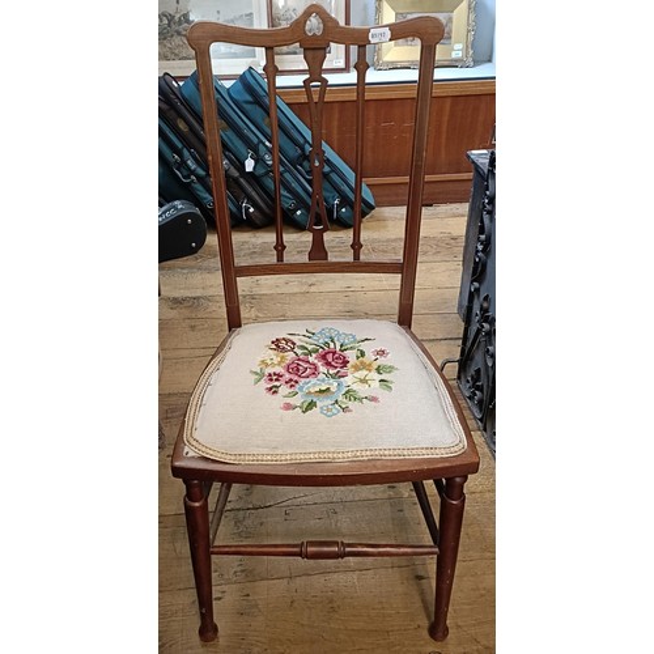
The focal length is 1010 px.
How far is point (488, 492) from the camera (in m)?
2.026
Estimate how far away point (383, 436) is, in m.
1.499
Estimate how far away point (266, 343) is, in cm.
170.8
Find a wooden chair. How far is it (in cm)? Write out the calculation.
Location: (323, 365)
Edges: (313, 9), (328, 553)
Span in the image = √((328 − 313)² + (553 − 9)²) = 544 px
True span ≈ 84.8 cm
Distance from the camera = focal length × true span / span in the image = 1010 × 84.8 / 544 = 157.4 cm
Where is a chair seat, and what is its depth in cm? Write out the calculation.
Location: (322, 395)
Edges: (191, 398), (447, 395)
Span in the image = √((447 − 191)² + (398 − 395)²) = 256 px
True span ≈ 39.8 cm
Distance from the camera = focal length × true span / span in the image = 1010 × 39.8 / 256 = 157.0 cm
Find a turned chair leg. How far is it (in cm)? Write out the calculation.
Location: (447, 552)
Edges: (437, 640), (455, 478)
Span in the image = √((455 − 437)² + (640 − 478)²) = 163 px
True span ≈ 25.7 cm
Distance from the camera = focal length × true span / span in the image = 1010 × 25.7 / 163 = 159.2 cm
